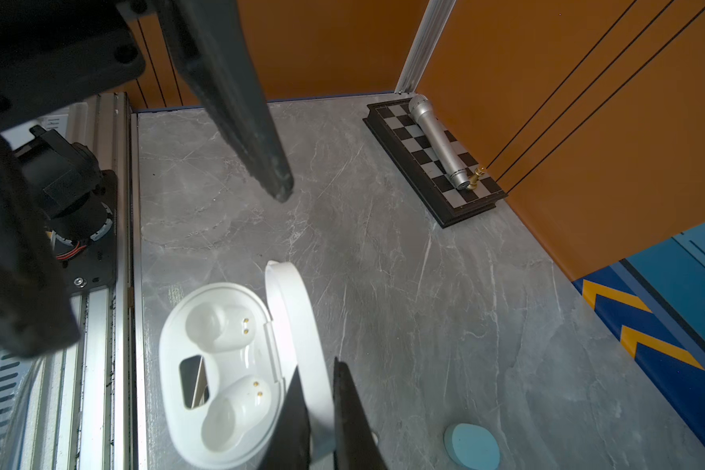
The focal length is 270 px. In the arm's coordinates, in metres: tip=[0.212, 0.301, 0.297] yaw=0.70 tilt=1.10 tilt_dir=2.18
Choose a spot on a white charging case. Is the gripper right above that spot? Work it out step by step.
White charging case: at (218, 377)
Spot straight below the gripper: (324, 377)
Offset right in the picture ≈ -0.038 m
Offset up in the picture ≈ 0.001 m
Picture right, in the arm's axes = (cos(yaw), sin(yaw)) = (cos(0.70), sin(0.70)) = (0.765, 0.644)
Picture up, in the arm's axes = (-sin(yaw), cos(yaw)) = (-0.644, 0.765)
Move = offset right × picture right + offset up × picture up = -0.038 × (0.765, 0.644) + 0.001 × (-0.644, 0.765) = (-0.030, -0.024) m
Goal = tip + move = (0.212, 0.301) + (-0.030, -0.024) = (0.182, 0.277) m
Length of the move = √((-0.030)² + (-0.024)²) = 0.038 m
Lined up (within 0.02 m)? 0.038 ≥ 0.02, so no
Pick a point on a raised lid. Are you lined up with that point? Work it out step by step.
Raised lid: at (292, 307)
Spot straight below the gripper: (324, 377)
Offset right in the picture ≈ -0.015 m
Offset up in the picture ≈ 0.015 m
Picture right, in the arm's axes = (cos(yaw), sin(yaw)) = (cos(0.70), sin(0.70)) = (0.765, 0.644)
Picture up, in the arm's axes = (-sin(yaw), cos(yaw)) = (-0.644, 0.765)
Move = offset right × picture right + offset up × picture up = -0.015 × (0.765, 0.644) + 0.015 × (-0.644, 0.765) = (-0.021, 0.002) m
Goal = tip + move = (0.212, 0.301) + (-0.021, 0.002) = (0.191, 0.303) m
Length of the move = √((-0.021)² + 0.002²) = 0.021 m
Lined up (within 0.02 m)? 0.021 ≥ 0.02, so no
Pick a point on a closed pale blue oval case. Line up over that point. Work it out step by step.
Closed pale blue oval case: at (471, 445)
Spot straight below the gripper: (324, 377)
Offset right in the picture ≈ 0.223 m
Offset up in the picture ≈ -0.023 m
Picture right, in the arm's axes = (cos(yaw), sin(yaw)) = (cos(0.70), sin(0.70)) = (0.765, 0.644)
Picture up, in the arm's axes = (-sin(yaw), cos(yaw)) = (-0.644, 0.765)
Move = offset right × picture right + offset up × picture up = 0.223 × (0.765, 0.644) + (-0.023) × (-0.644, 0.765) = (0.185, 0.126) m
Goal = tip + move = (0.212, 0.301) + (0.185, 0.126) = (0.397, 0.427) m
Length of the move = √(0.185² + 0.126²) = 0.224 m
Lined up before moving (within 0.02 m)? 0.224 ≥ 0.02, so no
